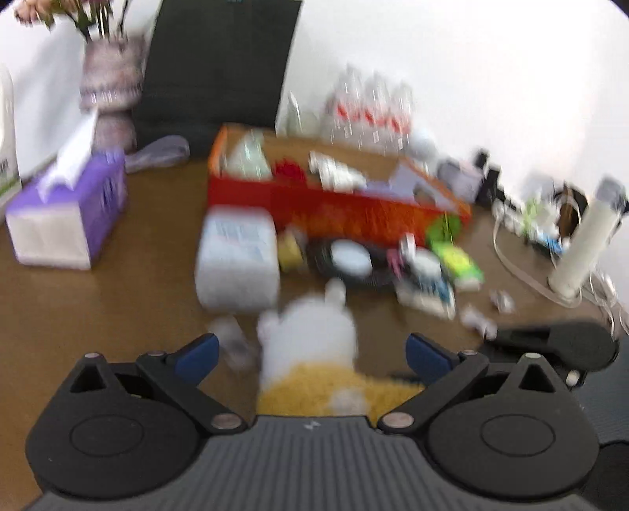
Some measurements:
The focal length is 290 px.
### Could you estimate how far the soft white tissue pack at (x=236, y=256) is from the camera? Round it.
roughly 21 centimeters

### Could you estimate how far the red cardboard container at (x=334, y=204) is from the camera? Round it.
roughly 29 centimeters

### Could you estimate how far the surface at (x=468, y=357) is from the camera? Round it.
roughly 9 centimeters

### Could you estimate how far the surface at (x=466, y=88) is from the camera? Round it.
roughly 56 centimeters

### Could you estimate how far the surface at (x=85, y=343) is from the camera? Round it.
roughly 16 centimeters

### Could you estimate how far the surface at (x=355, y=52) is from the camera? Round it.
roughly 50 centimeters

